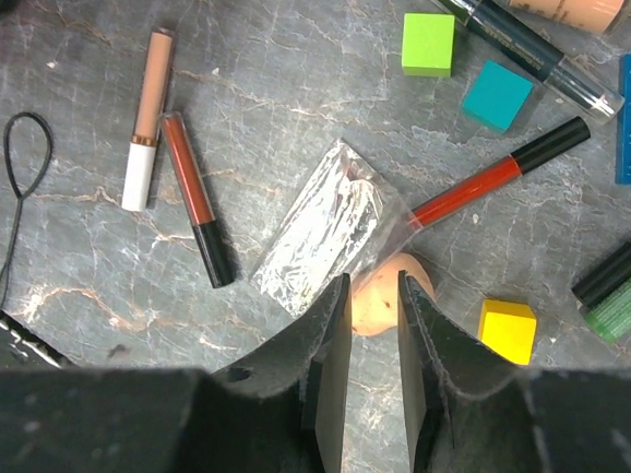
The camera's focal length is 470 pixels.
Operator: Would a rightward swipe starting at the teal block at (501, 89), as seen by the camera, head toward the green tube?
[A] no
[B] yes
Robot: [B]
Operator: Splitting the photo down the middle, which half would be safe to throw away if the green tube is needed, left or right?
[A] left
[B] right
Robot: [A]
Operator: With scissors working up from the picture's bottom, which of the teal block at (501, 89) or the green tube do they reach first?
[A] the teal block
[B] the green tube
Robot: [B]
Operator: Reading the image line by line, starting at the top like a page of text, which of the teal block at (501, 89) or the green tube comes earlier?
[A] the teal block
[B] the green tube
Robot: [A]
